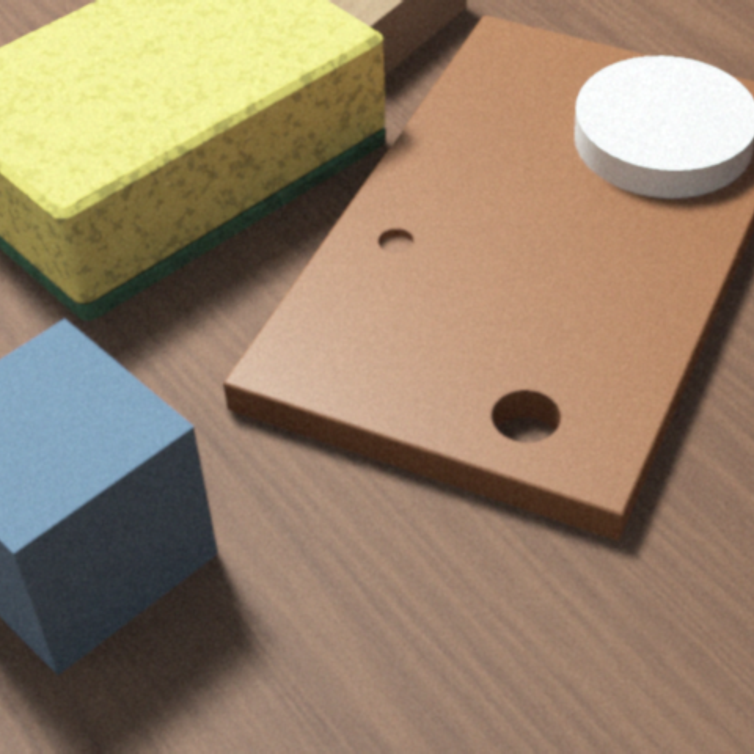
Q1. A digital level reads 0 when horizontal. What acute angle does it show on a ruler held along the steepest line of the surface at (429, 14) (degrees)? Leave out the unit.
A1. 90

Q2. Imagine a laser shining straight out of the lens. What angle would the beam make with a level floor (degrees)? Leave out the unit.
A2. 48

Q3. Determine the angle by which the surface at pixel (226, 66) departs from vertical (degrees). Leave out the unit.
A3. 90

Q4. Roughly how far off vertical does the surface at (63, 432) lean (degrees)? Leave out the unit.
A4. 90

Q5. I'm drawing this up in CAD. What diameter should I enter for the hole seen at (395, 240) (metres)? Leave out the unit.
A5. 0.01

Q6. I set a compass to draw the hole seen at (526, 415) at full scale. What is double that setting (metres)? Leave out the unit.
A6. 0.02

